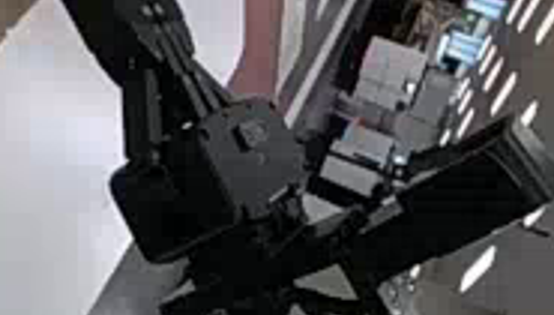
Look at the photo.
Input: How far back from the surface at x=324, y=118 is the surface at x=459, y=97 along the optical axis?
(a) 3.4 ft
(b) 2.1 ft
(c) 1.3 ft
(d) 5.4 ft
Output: (d)
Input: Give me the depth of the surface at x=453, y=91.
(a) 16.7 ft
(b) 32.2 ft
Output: (b)
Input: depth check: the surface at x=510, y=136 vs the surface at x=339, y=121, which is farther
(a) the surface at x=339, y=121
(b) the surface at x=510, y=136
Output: (a)
